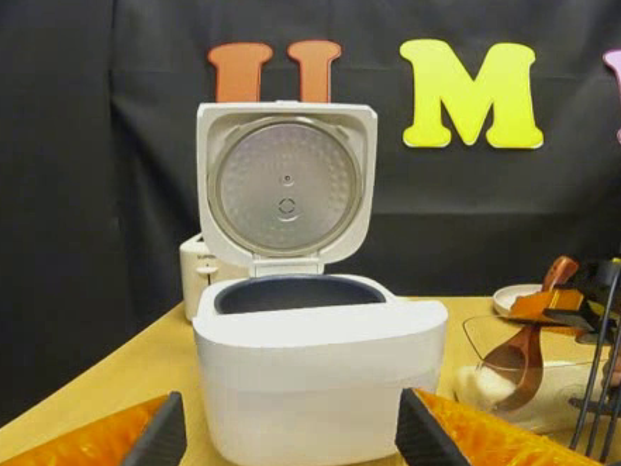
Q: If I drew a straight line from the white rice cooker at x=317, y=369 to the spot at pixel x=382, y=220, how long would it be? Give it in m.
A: Roughly 0.720 m.
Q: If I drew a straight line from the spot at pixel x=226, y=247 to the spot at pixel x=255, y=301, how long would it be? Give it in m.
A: Roughly 0.087 m.
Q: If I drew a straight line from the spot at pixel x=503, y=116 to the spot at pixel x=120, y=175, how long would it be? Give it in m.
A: Roughly 0.935 m.
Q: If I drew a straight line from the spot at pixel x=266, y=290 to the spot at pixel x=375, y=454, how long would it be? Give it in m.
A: Roughly 0.264 m.
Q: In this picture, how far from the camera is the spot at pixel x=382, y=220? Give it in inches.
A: Roughly 39.9 in.
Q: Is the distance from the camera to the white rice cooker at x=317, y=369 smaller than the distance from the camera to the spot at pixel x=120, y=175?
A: Yes
